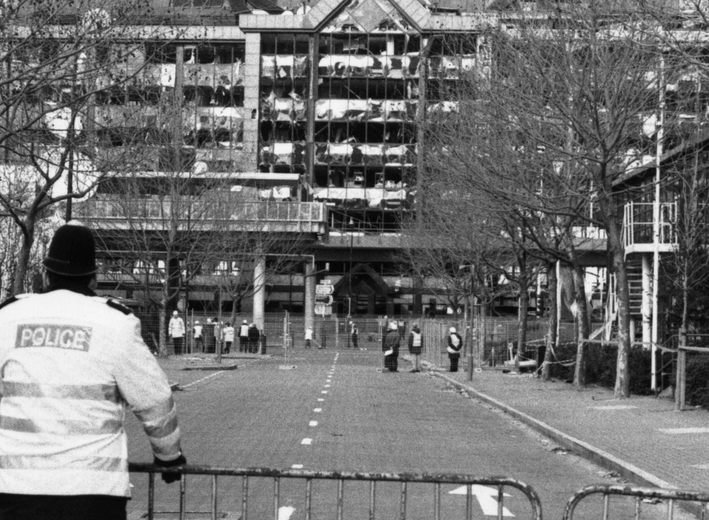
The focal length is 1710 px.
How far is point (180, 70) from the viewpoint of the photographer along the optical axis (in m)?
73.7

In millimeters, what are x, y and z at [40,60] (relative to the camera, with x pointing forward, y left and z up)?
(26698, 4914, 3115)

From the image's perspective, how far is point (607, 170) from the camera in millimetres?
37273

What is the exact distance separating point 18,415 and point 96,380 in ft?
1.08

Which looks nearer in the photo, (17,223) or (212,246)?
(17,223)

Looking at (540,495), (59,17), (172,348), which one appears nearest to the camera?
(540,495)

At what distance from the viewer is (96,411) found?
20.5 ft

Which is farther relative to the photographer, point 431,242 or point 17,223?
point 431,242

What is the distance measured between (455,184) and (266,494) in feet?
116

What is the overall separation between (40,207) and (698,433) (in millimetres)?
14369

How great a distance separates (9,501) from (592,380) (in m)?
39.5

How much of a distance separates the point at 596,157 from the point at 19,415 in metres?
30.3

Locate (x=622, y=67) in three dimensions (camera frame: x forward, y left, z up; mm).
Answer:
(36718, -5628, 4045)

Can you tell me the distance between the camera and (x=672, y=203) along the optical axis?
157 ft

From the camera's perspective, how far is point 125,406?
663 centimetres

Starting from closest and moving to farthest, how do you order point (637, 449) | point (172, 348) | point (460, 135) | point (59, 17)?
point (637, 449)
point (59, 17)
point (460, 135)
point (172, 348)

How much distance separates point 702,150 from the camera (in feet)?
163

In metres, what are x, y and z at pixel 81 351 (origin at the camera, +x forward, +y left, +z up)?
(6.23, 1.00, -0.33)

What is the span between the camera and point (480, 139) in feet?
139

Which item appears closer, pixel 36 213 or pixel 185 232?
pixel 36 213

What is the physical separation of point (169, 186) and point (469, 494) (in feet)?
189

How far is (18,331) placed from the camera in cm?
630

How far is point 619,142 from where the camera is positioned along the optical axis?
3665 cm
